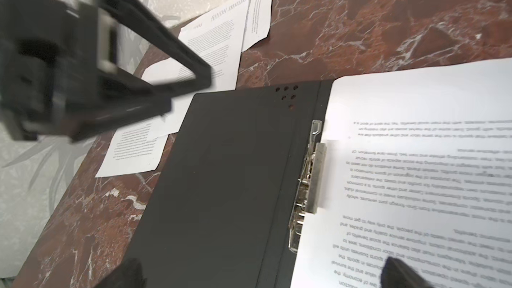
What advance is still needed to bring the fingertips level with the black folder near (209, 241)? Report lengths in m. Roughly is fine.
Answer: 0.15 m
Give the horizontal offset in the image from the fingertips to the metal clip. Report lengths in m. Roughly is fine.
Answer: 0.05 m to the right
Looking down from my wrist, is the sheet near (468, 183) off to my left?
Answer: no
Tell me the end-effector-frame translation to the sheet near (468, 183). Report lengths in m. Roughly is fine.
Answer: 0.17 m to the right; 0.04 m down; 0.09 m forward
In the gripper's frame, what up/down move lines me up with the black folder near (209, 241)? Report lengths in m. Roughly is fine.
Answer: 0.16 m down
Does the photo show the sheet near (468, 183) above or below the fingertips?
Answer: above
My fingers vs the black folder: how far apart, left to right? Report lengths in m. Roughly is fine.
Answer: 0.06 m to the left
